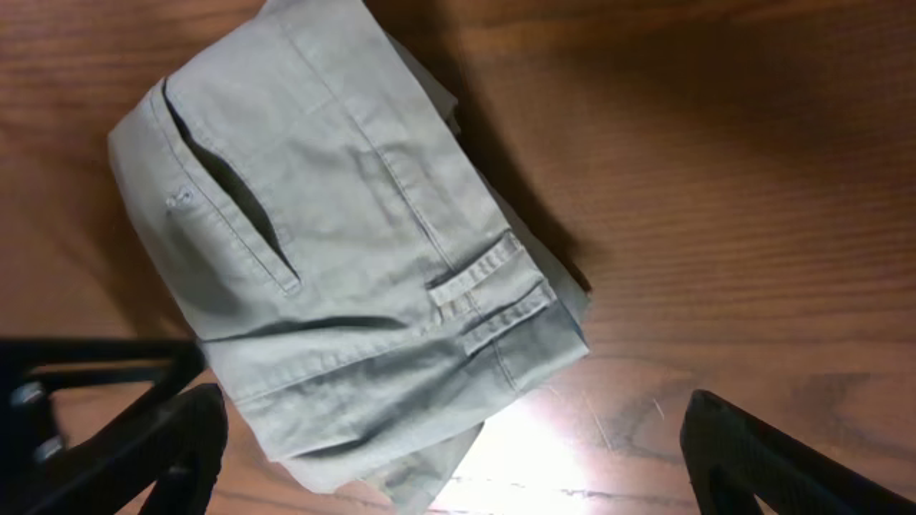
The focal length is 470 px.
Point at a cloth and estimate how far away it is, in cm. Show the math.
Pixel: (379, 319)
Endpoints: (209, 49), (470, 442)
Size in the image = sqrt((470 - 209)^2 + (442 - 49)^2) = 472 px
Actual size ≈ 24.6 cm
Distance from the camera = focal length * actual size / size in the image = 470 * 24.6 / 472 = 24.5 cm
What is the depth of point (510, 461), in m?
0.27
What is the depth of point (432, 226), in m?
0.22
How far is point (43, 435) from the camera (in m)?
0.17
